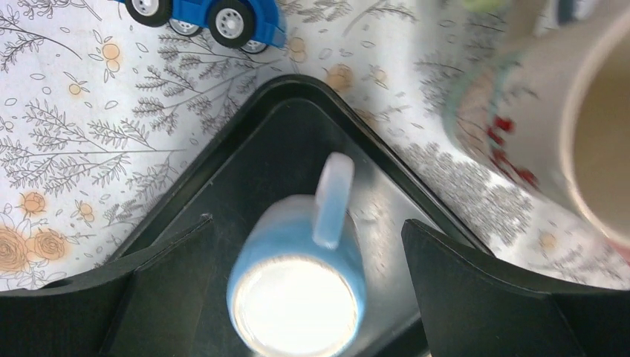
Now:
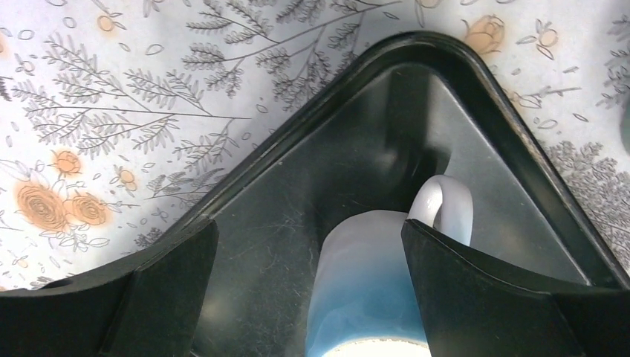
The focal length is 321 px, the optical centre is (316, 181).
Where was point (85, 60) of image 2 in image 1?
[56, 117]
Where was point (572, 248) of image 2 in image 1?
[443, 226]
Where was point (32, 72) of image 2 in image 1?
[11, 129]
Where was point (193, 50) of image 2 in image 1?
[140, 103]
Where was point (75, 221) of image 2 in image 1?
[35, 258]
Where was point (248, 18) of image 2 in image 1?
[179, 78]
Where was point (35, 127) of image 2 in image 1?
[8, 174]
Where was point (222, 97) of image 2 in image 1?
[163, 135]
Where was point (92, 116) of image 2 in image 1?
[59, 160]
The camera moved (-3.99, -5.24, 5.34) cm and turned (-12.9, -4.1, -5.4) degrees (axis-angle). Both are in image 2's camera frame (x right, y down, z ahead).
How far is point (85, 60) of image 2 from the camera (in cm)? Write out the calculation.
Same point in image 1: (56, 117)
Lens distortion: small
Without the rotation = (56, 117) rotated by (12.9, 4.1, 5.4) degrees = (84, 18)
Parallax in y = 18 - 60 = -42 px
Pixels from centre = 18 - 181 = -163 px
Depth = (focal length * move down - pixels from centre * move ahead) / parallax = (321 * (-5.24) - (-163) * 5.34) / (-42) = (-1682.04 - (-870.42)) / (-42) = -811.62 / (-42) = 19.3 cm
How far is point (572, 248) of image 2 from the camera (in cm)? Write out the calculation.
Same point in image 1: (443, 226)
Lens distortion: small
Without the rotation = (443, 226) rotated by (12.9, 4.1, 5.4) degrees = (467, 167)
Parallax in x = 467 - 572 = -105 px
Pixels from centre = 467 - 316 = 151 px
Depth = (focal length * move right - pixels from centre * move ahead) / parallax = (321 * (-3.99) - 151 * 5.34) / (-105) = (-1280.79 - 806.34) / (-105) = -2087.13 / (-105) = 19.9 cm
